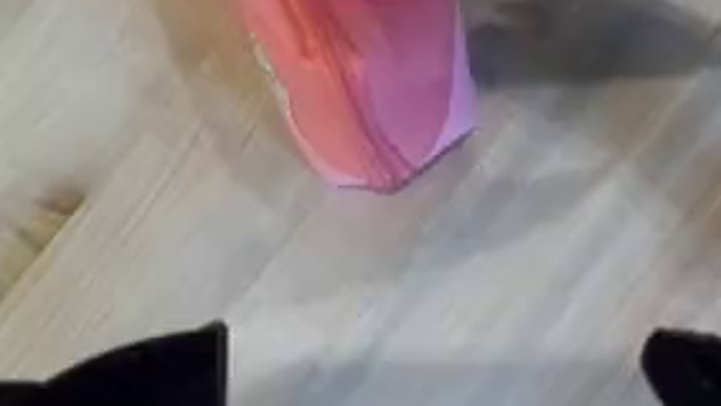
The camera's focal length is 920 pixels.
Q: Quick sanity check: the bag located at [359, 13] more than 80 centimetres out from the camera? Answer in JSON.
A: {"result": false}
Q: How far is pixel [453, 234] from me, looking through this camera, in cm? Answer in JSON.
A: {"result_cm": 43.4}
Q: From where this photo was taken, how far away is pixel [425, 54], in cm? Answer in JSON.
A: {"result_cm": 39.7}
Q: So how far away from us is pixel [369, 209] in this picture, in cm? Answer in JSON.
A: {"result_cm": 43.7}
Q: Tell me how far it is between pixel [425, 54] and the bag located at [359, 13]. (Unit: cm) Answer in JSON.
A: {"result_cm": 4.0}
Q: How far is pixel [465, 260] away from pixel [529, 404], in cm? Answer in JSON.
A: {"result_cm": 7.0}
